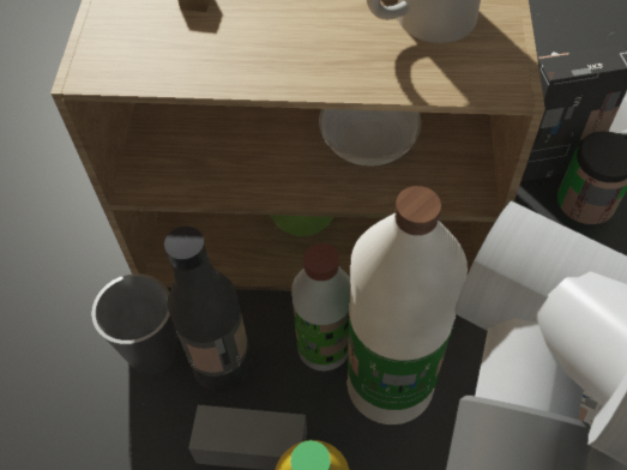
(1) The bottle at (321, 308) closer than pixel (574, 439)?
Solution: no
(2) what is distance of pixel (89, 119) to the camera
A rough figure will do. Answer in a sentence.
Solution: From the viewpoint of this photo, pixel (89, 119) is 64 centimetres away.
(3) how far away is the bowl at (369, 134) from the camera in this shot
A rough figure will do. Answer in a sentence.
Solution: Relative to the camera, the bowl at (369, 134) sits at a depth of 73 centimetres.
